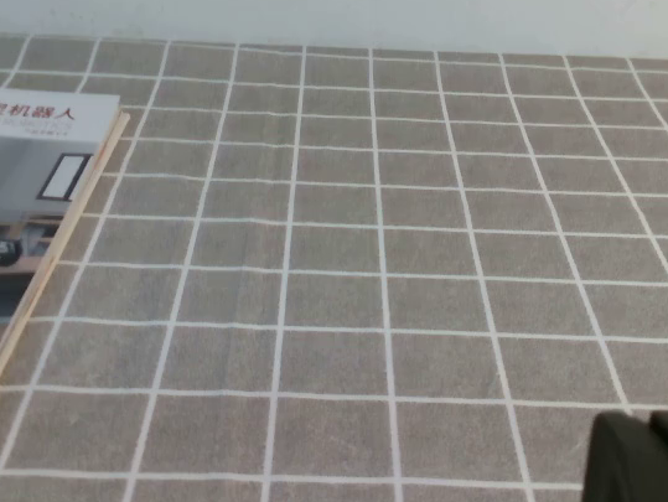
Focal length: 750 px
nearer the camera, the point at [20, 41] or the point at [431, 165] - the point at [431, 165]
3D dist the point at [431, 165] to the point at [574, 428] - 19 cm
the point at [270, 263] z distance from camera - 36 cm
lens-to-point at [574, 428] distance - 30 cm
the point at [404, 284] or the point at [656, 446] farther away - the point at [404, 284]
the point at [146, 277] camera distance - 35 cm
